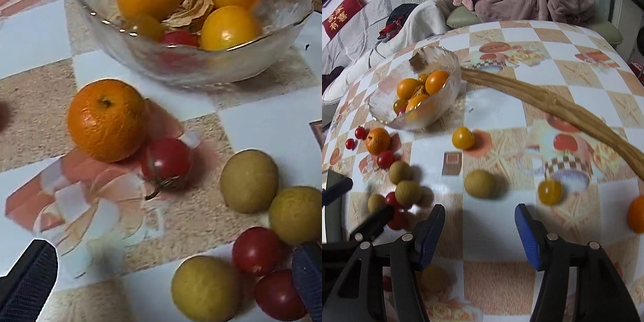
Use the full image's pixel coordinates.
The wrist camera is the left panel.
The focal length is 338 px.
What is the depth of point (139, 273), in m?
0.14
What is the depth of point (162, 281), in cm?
13.3
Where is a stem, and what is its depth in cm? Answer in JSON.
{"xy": [154, 194], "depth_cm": 15.1}
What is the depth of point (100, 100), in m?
0.14
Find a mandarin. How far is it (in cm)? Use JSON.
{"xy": [108, 121], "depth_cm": 13.6}
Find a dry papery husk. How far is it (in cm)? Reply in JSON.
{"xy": [190, 7], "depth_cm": 17.2}
